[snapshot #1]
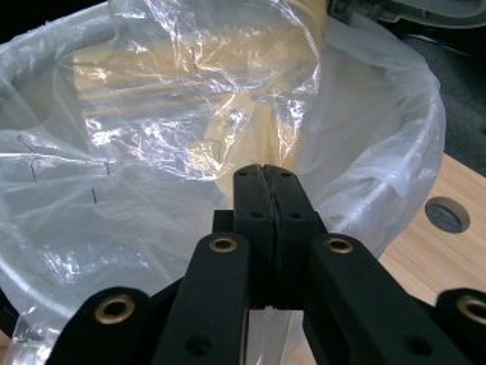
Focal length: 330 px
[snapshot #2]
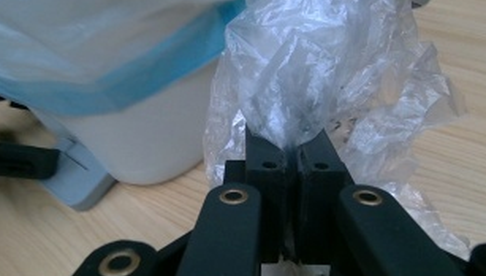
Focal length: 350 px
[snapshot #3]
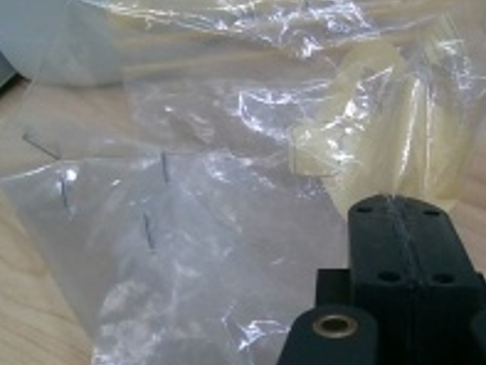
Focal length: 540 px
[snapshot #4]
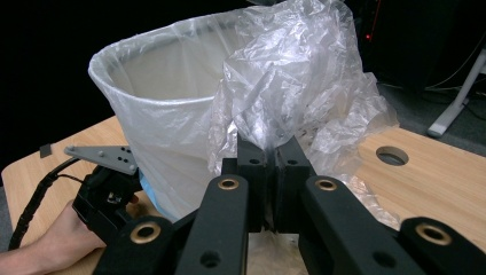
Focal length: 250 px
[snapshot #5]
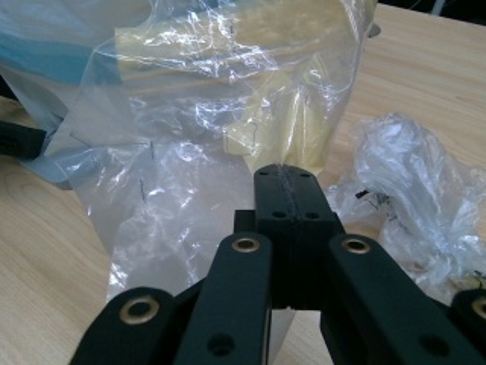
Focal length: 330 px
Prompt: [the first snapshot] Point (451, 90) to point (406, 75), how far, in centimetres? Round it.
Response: The Euclidean distance from point (451, 90) to point (406, 75) measures 160 cm.

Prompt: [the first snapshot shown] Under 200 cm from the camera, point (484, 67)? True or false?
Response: True.

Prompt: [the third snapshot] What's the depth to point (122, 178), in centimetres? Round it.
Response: The distance between the lens and point (122, 178) is 18 cm.

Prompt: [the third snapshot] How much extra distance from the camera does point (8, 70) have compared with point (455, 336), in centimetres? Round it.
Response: Relative to point (455, 336), point (8, 70) is further back by 13 cm.

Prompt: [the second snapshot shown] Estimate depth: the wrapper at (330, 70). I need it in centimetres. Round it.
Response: Measured from the camera, the wrapper at (330, 70) is 10 cm away.

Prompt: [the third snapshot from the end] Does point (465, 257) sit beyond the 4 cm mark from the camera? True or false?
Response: True.

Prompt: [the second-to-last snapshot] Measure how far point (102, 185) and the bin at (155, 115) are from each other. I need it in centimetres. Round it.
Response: The actual distance between point (102, 185) and the bin at (155, 115) is close to 18 cm.

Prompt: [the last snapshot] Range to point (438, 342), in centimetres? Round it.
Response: The depth at point (438, 342) is 5 cm.

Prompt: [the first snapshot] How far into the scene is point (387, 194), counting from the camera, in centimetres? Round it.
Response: Point (387, 194) has a depth from the camera of 12 cm.

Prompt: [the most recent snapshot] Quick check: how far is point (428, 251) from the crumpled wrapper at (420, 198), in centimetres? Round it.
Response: The direct distance between point (428, 251) and the crumpled wrapper at (420, 198) works out to 3 cm.

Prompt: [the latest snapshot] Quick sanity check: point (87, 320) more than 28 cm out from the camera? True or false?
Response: False.

